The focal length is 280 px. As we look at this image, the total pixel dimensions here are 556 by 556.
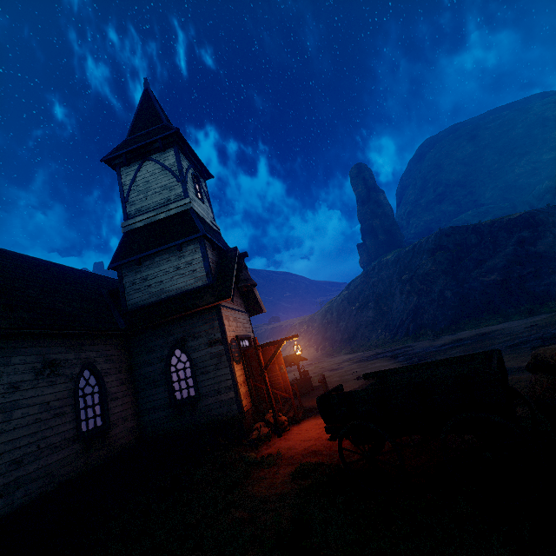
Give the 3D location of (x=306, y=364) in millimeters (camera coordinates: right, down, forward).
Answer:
(3669, 11233, 36125)

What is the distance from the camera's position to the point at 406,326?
33188mm

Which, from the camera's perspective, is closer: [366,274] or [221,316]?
[221,316]

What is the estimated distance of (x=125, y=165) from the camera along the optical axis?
13.5 metres

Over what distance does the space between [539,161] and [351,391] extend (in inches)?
3888

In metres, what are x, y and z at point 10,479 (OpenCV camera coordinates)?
(-5.96, 4.51, 6.20)

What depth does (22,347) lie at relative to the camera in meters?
7.28

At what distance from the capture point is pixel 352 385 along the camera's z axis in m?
14.4

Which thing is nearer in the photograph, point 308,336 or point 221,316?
point 221,316

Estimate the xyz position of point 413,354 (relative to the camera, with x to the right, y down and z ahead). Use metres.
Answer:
(9.21, 5.21, 18.83)

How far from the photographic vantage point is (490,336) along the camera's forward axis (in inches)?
675

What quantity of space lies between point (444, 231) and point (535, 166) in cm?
5775

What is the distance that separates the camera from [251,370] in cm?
1125

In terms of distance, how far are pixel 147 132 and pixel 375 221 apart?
200ft

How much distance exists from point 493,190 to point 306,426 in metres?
96.0

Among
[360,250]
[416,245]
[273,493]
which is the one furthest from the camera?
[360,250]

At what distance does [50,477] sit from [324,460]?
685 cm

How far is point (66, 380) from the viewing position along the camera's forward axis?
8.16 m

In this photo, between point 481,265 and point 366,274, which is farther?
point 366,274

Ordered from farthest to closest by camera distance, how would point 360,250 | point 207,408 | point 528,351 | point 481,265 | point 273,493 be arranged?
point 360,250 → point 481,265 → point 528,351 → point 207,408 → point 273,493

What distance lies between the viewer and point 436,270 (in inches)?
1382

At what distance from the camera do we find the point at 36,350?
300 inches

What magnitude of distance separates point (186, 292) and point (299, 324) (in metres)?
53.9
